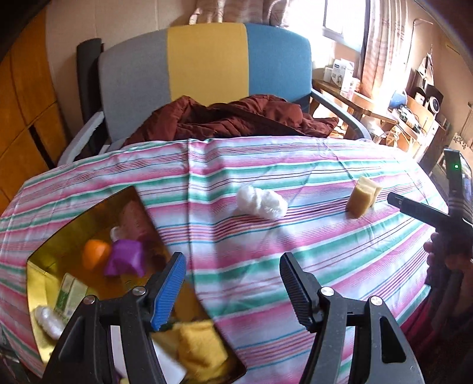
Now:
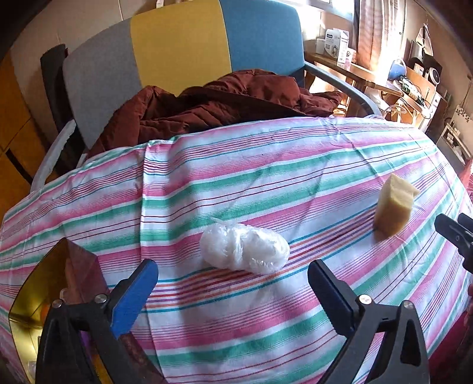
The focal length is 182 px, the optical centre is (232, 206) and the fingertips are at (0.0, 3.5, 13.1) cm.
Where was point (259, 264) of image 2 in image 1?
[270, 210]
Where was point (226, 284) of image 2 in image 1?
[248, 224]
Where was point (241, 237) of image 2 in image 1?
[261, 193]
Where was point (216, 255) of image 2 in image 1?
[245, 202]
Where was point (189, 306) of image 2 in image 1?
[222, 239]
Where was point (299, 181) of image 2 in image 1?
[295, 176]
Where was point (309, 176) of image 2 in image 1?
[302, 174]
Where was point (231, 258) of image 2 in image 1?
[254, 204]
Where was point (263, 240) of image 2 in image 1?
[273, 196]
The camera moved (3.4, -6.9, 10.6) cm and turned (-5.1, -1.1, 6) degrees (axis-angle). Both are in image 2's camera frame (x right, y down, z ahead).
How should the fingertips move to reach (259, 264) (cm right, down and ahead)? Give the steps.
Match in image 1: (270, 210)
Lens distortion: small
Corrected for the turn = (270, 210) rotated by (5.1, 1.1, -6) degrees = (273, 190)
Parallax in y = 190 - 264 = -74 px
Pixels from centre = 190 - 206 = -16 px
Depth = (focal length * move down - pixels from centre * move ahead) / parallax = (182 * (-6.9) - (-16) * 10.6) / (-74) = (-1255.8 - (-169.6)) / (-74) = -1086.2 / (-74) = 14.7 cm
Right of the camera ≈ 2.3 cm
Down from the camera ≈ 4.9 cm
From the fingertips = (right, down, depth) - fingertips = (2.3, 4.9, 14.7) - (0.0, 3.5, 13.1) = (2.3, 1.4, 1.6) cm
Would closing now pinch that exact spot? maybe
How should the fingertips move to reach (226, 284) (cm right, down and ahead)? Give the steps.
Match in image 1: (248, 224)
Lens distortion: small
Corrected for the turn = (248, 224) rotated by (5.1, 1.1, -6) degrees = (252, 206)
Parallax in y = 206 - 284 = -78 px
Pixels from centre = 206 - 206 = 0 px
Depth = (focal length * move down - pixels from centre * move ahead) / parallax = (182 * (-6.9) - 0 * 10.6) / (-78) = (-1255.8 - 0) / (-78) = -1255.8 / (-78) = 16.1 cm
Right of the camera ≈ -0.6 cm
Down from the camera ≈ 7.4 cm
From the fingertips = (right, down, depth) - fingertips = (-0.6, 7.4, 16.1) - (0.0, 3.5, 13.1) = (-0.6, 3.9, 3.0) cm
Would closing now pinch that exact spot? no
